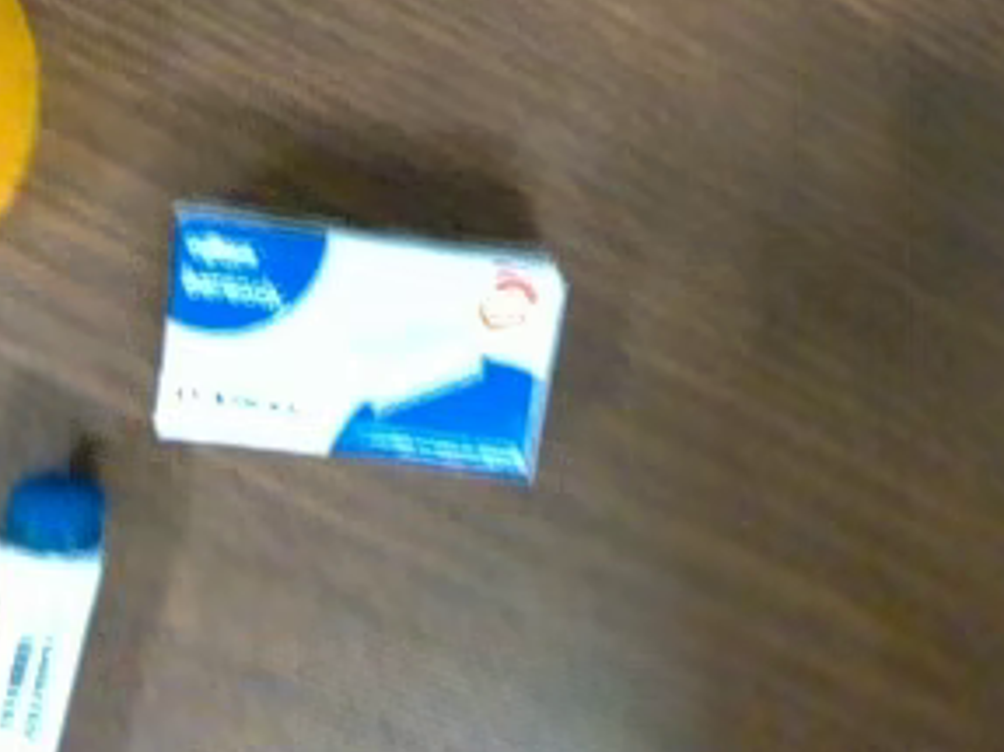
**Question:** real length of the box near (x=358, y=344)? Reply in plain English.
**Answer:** Roughly 52 mm at its longest.

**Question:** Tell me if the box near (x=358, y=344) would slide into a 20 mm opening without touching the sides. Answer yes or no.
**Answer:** No

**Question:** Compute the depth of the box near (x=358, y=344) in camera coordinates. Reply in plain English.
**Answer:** The box near (x=358, y=344) sits about 153 mm away.

